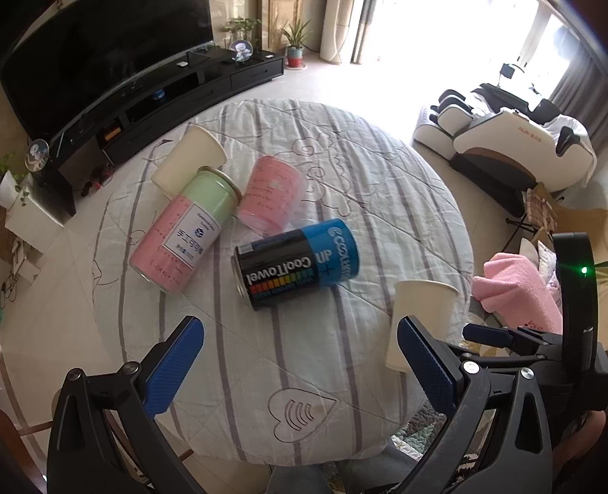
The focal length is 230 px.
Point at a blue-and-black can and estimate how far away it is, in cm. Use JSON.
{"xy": [296, 262], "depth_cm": 20.0}
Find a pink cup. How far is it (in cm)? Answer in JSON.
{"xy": [272, 200], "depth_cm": 23.2}
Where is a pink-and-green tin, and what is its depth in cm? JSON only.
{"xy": [186, 232], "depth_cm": 20.5}
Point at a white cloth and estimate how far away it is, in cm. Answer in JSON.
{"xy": [380, 213], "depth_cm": 29.6}
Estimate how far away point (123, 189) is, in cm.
28.5
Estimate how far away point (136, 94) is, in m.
0.948
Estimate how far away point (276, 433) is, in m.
0.184
